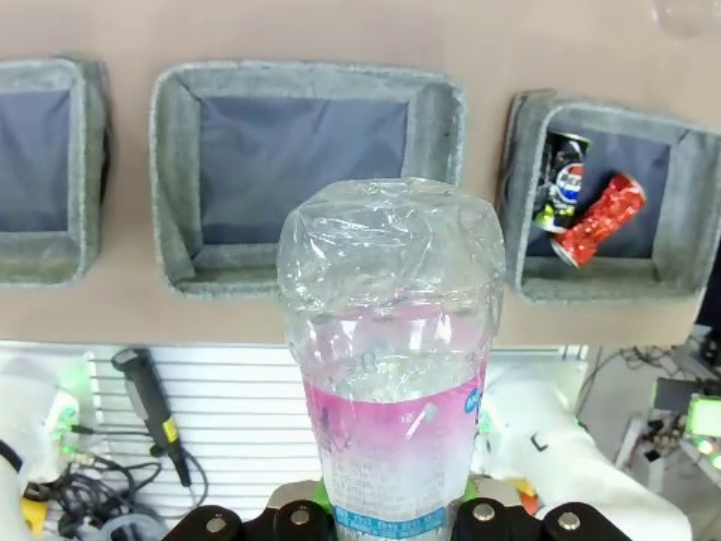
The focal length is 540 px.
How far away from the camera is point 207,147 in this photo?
0.532m

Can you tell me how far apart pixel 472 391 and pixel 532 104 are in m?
0.501

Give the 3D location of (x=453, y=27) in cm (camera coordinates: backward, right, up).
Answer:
(-53.4, 9.7, 25.9)

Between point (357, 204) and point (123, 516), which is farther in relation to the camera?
point (123, 516)

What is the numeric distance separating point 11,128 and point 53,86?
2.66 inches

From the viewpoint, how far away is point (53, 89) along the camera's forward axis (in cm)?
48.0

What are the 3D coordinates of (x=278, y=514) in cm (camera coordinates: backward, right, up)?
(-10.8, -1.8, -5.2)

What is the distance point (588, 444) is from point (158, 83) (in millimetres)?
702

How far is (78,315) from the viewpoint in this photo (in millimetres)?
576

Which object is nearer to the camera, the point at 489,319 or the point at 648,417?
the point at 489,319

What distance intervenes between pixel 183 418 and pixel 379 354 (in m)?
0.805

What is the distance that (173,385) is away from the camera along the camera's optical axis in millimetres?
786

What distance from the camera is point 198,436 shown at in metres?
0.825

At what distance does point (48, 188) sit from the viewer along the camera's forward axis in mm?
516

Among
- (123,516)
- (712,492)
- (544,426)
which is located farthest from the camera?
(712,492)

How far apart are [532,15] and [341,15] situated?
212mm

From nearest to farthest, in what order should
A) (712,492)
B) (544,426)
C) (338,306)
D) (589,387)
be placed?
1. (338,306)
2. (544,426)
3. (589,387)
4. (712,492)

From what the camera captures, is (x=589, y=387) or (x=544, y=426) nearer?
(x=544, y=426)

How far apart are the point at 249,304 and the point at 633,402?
1.873 metres

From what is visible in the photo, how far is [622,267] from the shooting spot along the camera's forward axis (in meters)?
0.662

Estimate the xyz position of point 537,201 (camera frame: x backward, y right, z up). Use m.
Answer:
(-0.581, 0.196, 0.079)

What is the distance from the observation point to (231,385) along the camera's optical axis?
800 millimetres

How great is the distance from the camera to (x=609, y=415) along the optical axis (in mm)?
1941
